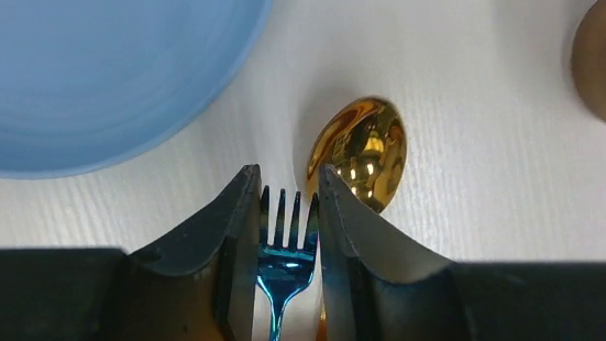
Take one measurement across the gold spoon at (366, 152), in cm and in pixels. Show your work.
Real span ≈ 3.7 cm
Opposite edges: (316, 142), (405, 160)
Span in pixels = √((405 - 316)² + (160 - 142)²) = 91 px
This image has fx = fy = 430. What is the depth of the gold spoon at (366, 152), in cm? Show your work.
Depth = focal length · real span / span in pixels = 430 · 3.7 / 91 = 17.5 cm
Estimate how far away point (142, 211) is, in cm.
19.6
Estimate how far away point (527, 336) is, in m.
0.030
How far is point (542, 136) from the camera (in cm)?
20.2
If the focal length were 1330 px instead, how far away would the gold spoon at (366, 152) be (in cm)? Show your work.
Depth = focal length · real span / span in pixels = 1330 · 3.7 / 91 = 54.1 cm
